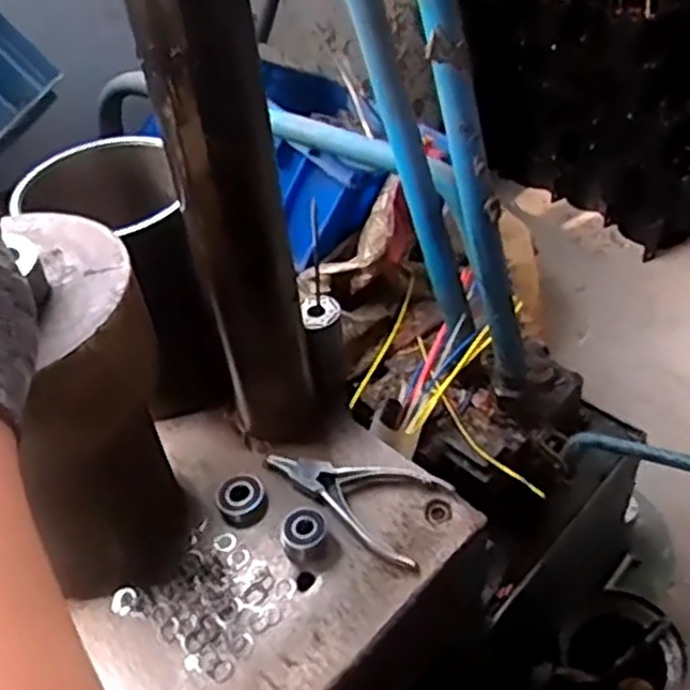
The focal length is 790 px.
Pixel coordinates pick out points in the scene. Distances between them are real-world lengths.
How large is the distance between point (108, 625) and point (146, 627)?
0.083ft

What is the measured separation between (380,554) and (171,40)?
35.0 centimetres

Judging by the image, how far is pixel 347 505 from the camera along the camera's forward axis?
0.566 meters

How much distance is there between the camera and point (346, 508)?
1.854ft

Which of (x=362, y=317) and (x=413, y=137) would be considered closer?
(x=413, y=137)

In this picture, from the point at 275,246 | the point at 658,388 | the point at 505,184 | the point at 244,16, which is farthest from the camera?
the point at 505,184

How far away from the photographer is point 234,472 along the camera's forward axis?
1.986 ft

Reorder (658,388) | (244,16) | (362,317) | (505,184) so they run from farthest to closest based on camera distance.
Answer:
(505,184) → (658,388) → (362,317) → (244,16)

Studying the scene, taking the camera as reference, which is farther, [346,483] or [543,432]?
[543,432]

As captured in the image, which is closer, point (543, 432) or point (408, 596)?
point (408, 596)

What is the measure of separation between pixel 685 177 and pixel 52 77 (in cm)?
104.2

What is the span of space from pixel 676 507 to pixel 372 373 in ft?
1.614

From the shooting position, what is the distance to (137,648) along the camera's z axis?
515 mm

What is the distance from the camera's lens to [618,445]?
62.6 cm

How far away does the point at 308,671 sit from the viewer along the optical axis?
49.5cm

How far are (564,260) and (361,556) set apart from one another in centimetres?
97.6

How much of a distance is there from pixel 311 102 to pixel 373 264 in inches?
15.07

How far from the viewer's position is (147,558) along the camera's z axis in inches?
21.97

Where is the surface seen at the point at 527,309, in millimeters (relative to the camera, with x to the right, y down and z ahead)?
(288, -56, 1224)

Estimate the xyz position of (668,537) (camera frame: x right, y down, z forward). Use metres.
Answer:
(0.413, 0.245, 1.002)

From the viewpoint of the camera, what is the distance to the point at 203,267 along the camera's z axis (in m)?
0.524

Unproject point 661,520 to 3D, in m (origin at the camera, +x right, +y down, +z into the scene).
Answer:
(0.411, 0.227, 1.017)

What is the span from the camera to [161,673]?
50.5 centimetres
